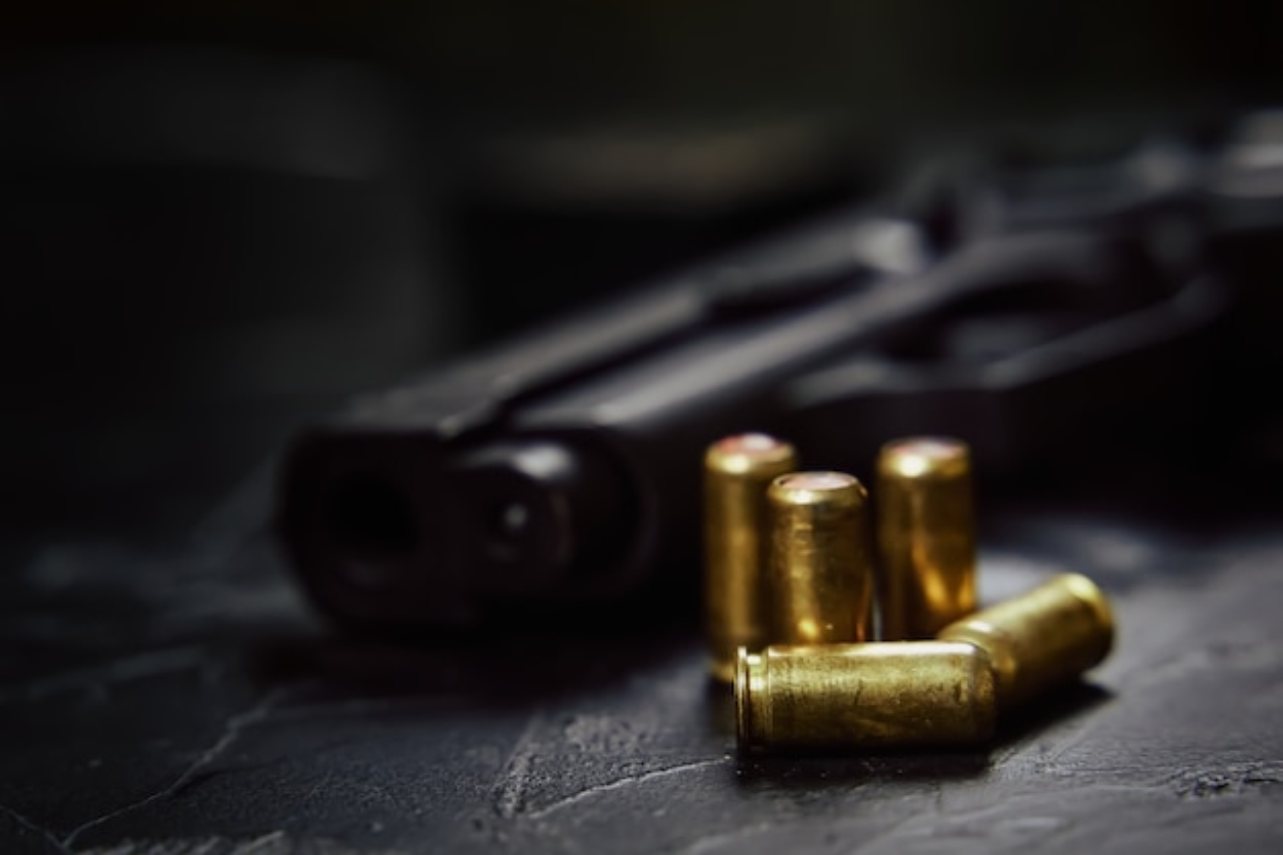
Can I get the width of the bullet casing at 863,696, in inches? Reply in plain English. In reality, the bullet casing at 863,696 is 0.4 in wide.
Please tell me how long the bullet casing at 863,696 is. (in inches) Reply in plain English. Based on the photo, the length of the bullet casing at 863,696 is estimated at 0.9 in.
